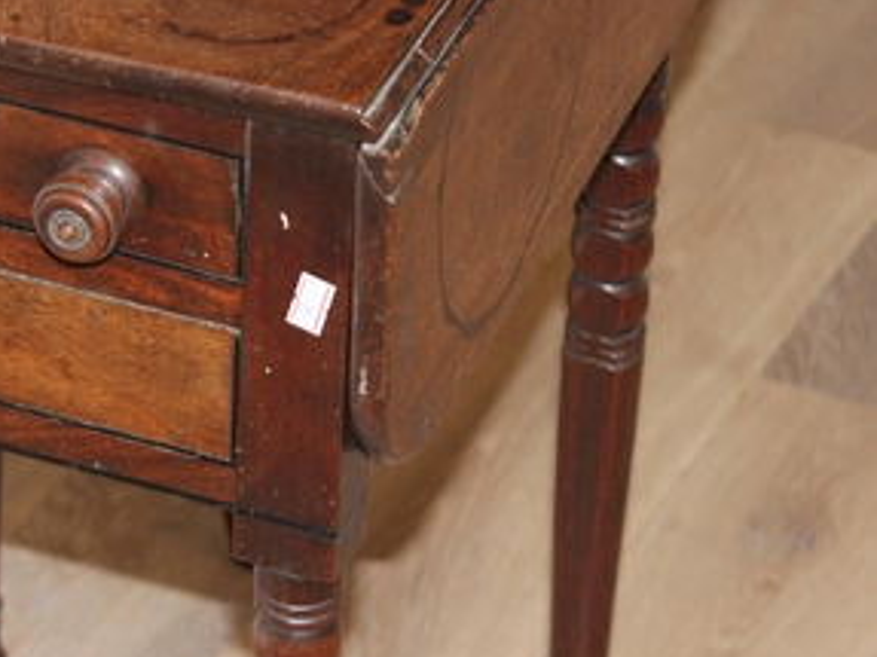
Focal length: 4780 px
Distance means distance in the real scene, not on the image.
Prompt: how far is it the spot at pixel 478,215 to the spot at pixel 218,203
Response: 0.14 meters

Prompt: Distance of the wooden table from the lens?
Response: 2.03 meters

Prompt: How far from the camera would you say the spot at pixel 218,203 is?
Response: 2.02 meters

Prompt: From where this photo was taken, how far away is the turned wooden drawer knob?
Response: 2.01 meters

Prompt: Depth of the spot at pixel 16,22 from the viewer?
Response: 2.01 meters

Prompt: What is the distance between the camera and the spot at pixel 184,258?
Response: 2.04 meters

Prompt: Camera distance of the spot at pixel 478,215?
Response: 2.10 meters

